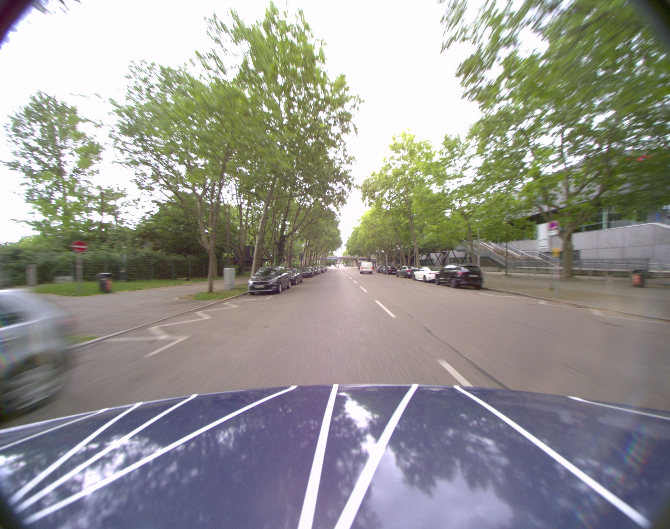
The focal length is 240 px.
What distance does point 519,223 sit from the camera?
26088 millimetres

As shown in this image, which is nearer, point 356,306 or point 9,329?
point 9,329

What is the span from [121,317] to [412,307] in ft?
33.0

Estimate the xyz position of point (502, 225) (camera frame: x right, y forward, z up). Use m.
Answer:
(20.26, 28.70, 5.02)

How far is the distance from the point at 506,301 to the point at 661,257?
112 feet

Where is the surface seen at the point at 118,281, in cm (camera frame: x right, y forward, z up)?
(-1541, 1664, -104)

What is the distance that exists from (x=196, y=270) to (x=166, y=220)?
21.2 ft

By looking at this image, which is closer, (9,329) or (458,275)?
(9,329)

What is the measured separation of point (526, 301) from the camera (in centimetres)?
1017

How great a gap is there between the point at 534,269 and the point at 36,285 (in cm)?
4630

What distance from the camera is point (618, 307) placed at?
8737 mm

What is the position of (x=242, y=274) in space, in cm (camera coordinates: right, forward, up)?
(-1350, 3367, -111)

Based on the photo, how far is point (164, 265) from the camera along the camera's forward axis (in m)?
21.2

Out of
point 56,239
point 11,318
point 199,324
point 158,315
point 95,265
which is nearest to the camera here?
point 11,318

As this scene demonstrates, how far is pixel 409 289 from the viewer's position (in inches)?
558

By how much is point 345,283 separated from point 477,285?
880 centimetres

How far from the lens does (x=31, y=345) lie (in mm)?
2750

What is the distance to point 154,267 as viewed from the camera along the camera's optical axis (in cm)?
2006

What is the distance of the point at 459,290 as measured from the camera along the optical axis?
45.3ft

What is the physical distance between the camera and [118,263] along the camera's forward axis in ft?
55.9

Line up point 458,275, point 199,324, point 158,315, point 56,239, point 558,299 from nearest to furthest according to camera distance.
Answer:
point 199,324
point 158,315
point 558,299
point 458,275
point 56,239

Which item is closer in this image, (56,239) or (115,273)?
(115,273)

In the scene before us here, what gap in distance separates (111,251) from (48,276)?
12.9 feet
